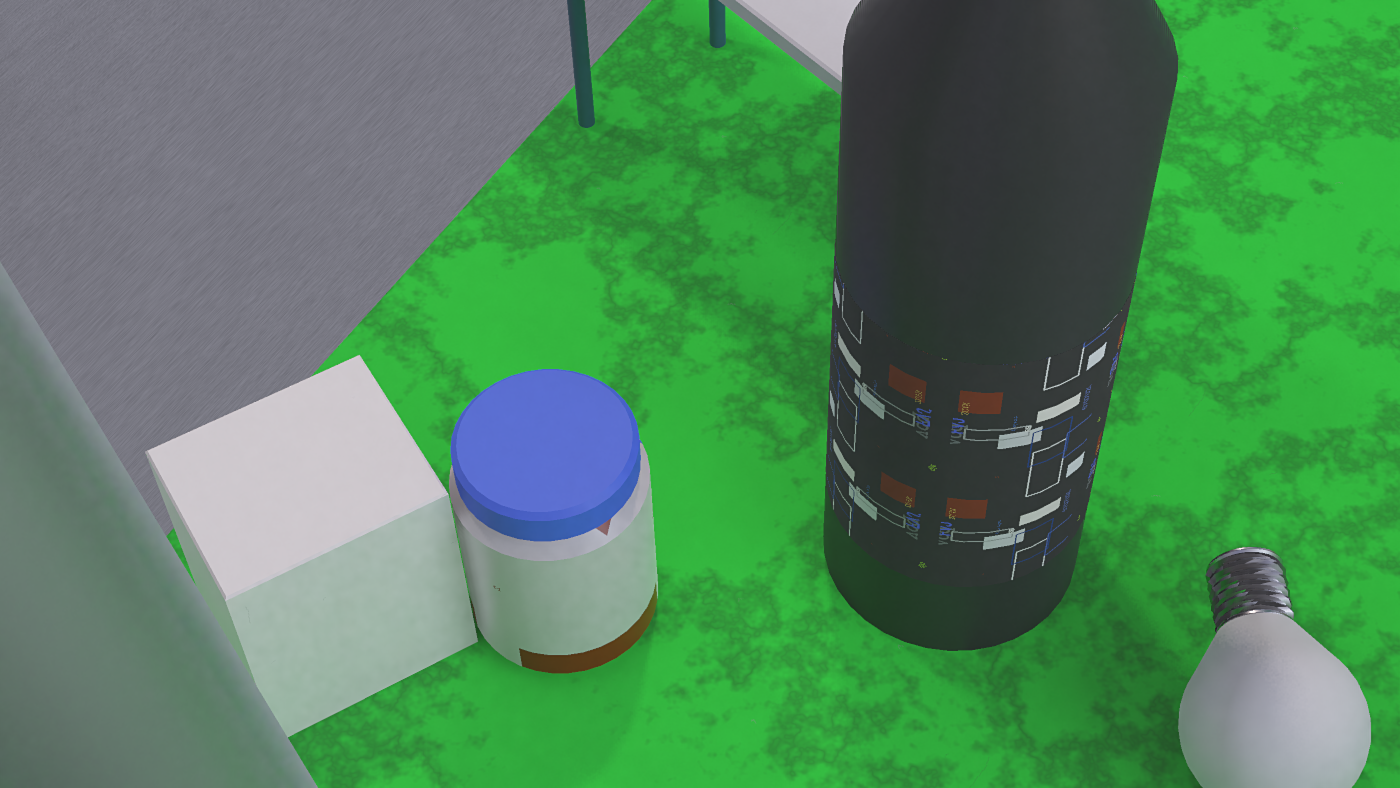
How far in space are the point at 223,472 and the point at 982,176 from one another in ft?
0.867

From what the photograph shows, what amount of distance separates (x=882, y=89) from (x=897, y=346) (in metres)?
0.089

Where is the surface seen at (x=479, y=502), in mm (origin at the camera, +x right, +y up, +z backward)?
(-67, -33, -656)

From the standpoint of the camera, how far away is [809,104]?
88.6cm

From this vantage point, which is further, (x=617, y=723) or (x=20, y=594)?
(x=617, y=723)

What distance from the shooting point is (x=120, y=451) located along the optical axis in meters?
1.709

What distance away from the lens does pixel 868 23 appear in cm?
56.1

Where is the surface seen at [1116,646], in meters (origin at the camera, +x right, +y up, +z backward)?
(0.140, -0.085, -0.726)

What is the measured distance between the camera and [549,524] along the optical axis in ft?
2.141

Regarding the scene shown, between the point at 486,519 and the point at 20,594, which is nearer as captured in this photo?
the point at 20,594

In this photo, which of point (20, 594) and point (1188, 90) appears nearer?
point (20, 594)

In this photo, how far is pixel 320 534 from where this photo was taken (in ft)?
2.146

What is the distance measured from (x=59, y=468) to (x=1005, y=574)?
436 mm

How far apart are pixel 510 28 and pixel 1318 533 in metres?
1.362

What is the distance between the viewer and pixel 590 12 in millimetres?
2008

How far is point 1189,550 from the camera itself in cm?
74.9

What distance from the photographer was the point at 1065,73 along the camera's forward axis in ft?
1.748
